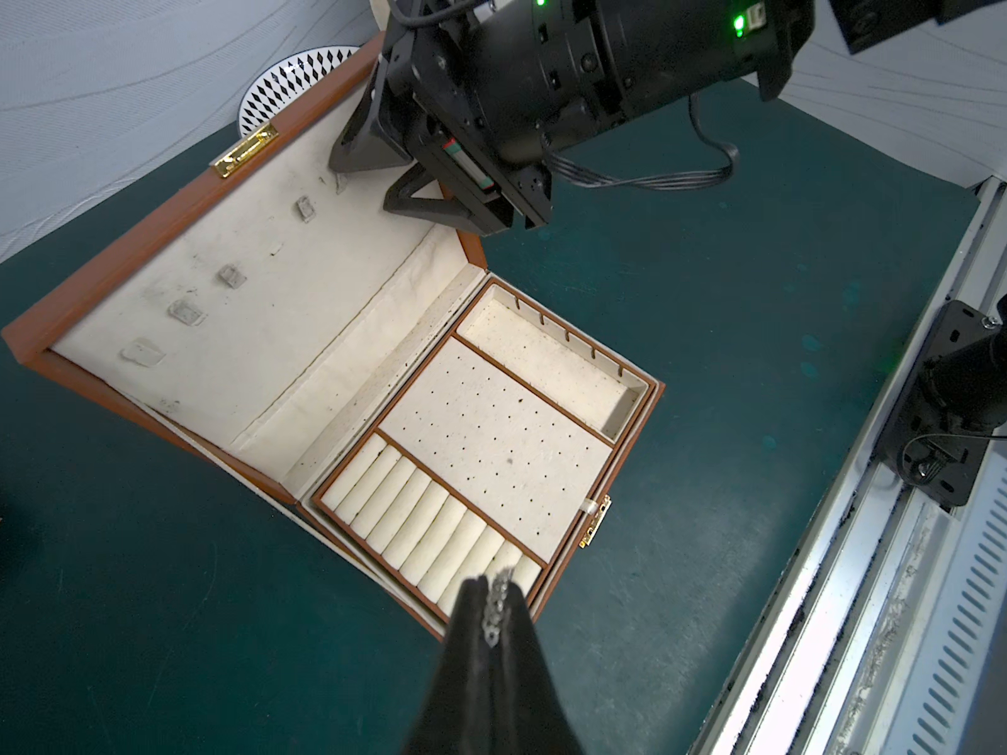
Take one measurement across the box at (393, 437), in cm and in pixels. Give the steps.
Actual size ≈ 27.5 cm
Edges: (188, 185), (537, 615)
Size in the image = sqrt((537 - 188)^2 + (615 - 185)^2) = 554 px
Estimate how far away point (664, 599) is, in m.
0.322
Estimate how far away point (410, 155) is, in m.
0.182
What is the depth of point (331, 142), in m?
0.222
